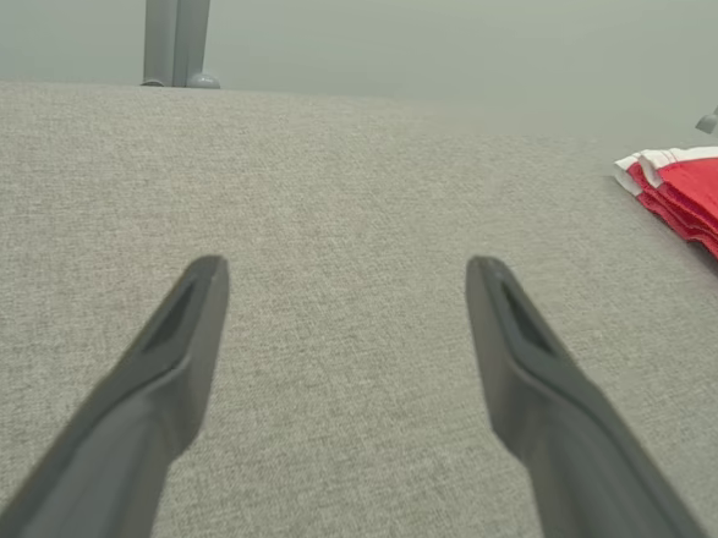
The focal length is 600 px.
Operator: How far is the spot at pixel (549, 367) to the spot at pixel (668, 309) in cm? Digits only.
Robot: 23.7
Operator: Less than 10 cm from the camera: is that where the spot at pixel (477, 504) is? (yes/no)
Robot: no
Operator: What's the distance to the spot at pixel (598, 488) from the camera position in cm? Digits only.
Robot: 7.2
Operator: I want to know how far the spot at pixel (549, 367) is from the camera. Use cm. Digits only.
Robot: 8.6
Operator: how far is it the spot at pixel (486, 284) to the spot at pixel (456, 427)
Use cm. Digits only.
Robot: 11.0
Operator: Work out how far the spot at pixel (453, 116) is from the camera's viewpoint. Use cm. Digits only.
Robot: 41.8
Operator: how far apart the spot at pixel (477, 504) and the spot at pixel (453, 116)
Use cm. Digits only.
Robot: 29.7
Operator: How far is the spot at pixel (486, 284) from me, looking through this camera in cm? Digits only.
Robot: 10.2
